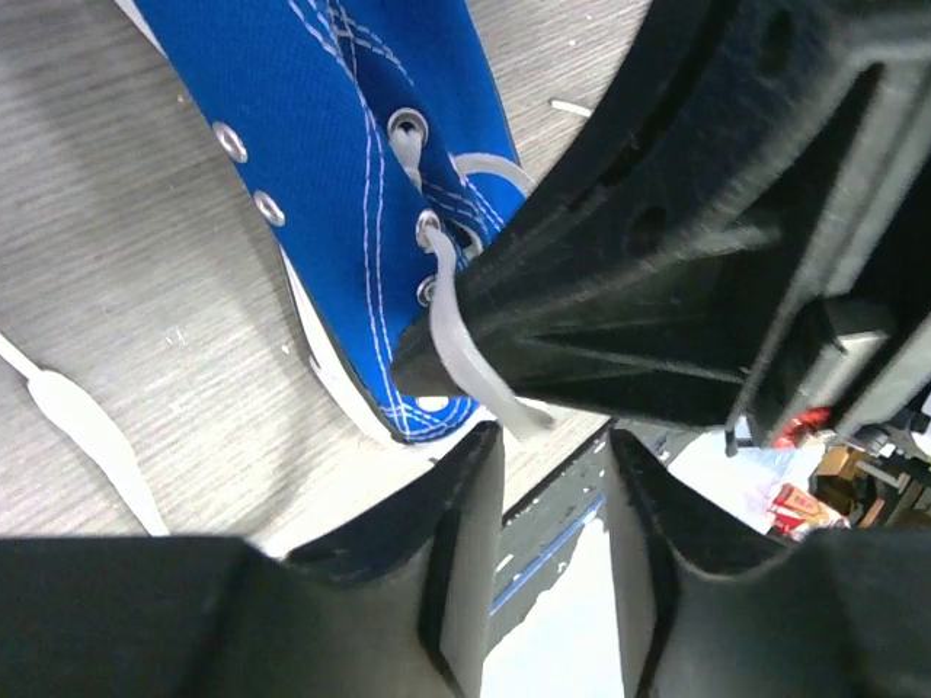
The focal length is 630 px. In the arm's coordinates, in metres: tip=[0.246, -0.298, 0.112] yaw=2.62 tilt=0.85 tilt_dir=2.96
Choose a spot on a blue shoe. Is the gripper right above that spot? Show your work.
Blue shoe: at (345, 90)
Spot straight below the gripper: (331, 290)
Offset right in the image: about -0.018 m (measured parallel to the ground, though from here the point appears right of the landing spot)
Offset up in the image: about 0.074 m
Image right, in the arm's axes = (cos(yaw), sin(yaw)) = (cos(2.62), sin(2.62)) = (-0.867, 0.498)
Image up, in the arm's axes = (-sin(yaw), cos(yaw)) = (-0.498, -0.867)
Move = offset right * image right + offset up * image up = -0.018 * (-0.867, 0.498) + 0.074 * (-0.498, -0.867) = (-0.021, -0.073) m
Goal = tip + move = (0.246, -0.298) + (-0.021, -0.073) = (0.225, -0.371) m
Distance to move = sqrt((-0.021)^2 + (-0.073)^2) = 0.076 m
Lined up (within 0.02 m)? 0.076 >= 0.02, so no
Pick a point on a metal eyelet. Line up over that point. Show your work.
Metal eyelet: at (229, 138)
Spot straight below the gripper: (331, 290)
Offset right in the image: about -0.033 m
Offset up in the image: about 0.064 m
Image right, in the arm's axes = (cos(yaw), sin(yaw)) = (cos(2.62), sin(2.62)) = (-0.867, 0.498)
Image up, in the arm's axes = (-sin(yaw), cos(yaw)) = (-0.498, -0.867)
Move = offset right * image right + offset up * image up = -0.033 * (-0.867, 0.498) + 0.064 * (-0.498, -0.867) = (-0.003, -0.072) m
Goal = tip + move = (0.246, -0.298) + (-0.003, -0.072) = (0.243, -0.370) m
Distance to move = sqrt((-0.003)^2 + (-0.072)^2) = 0.072 m
Already lined up (within 0.02 m)? 0.072 >= 0.02, so no
